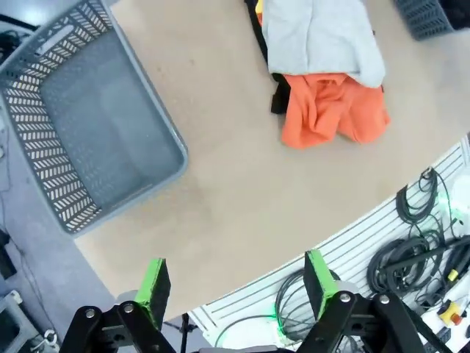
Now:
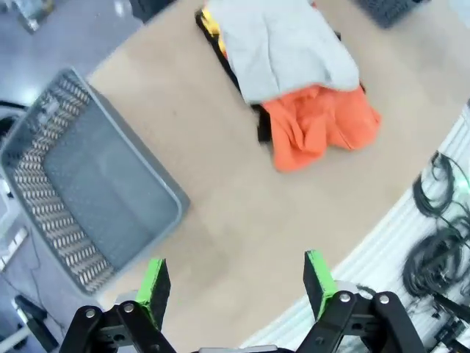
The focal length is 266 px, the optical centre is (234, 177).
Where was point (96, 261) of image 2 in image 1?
[80, 197]
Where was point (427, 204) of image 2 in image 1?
[406, 210]
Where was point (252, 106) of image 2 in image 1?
[273, 74]
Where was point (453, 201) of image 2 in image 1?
[431, 215]
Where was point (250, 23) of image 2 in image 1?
out of view
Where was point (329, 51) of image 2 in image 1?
[365, 46]
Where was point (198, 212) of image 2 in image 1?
[194, 166]
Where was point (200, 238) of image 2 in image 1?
[191, 193]
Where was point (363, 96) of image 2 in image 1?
[381, 96]
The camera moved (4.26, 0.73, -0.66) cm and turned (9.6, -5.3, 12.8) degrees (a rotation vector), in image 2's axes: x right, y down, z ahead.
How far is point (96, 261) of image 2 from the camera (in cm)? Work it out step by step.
Same point in image 1: (80, 197)
Lens distortion: too large to triangulate
Depth by eye ≈ 42.2 cm
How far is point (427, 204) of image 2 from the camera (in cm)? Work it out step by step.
Same point in image 1: (406, 210)
Lens distortion: too large to triangulate
Depth by eye ≈ 58.9 cm
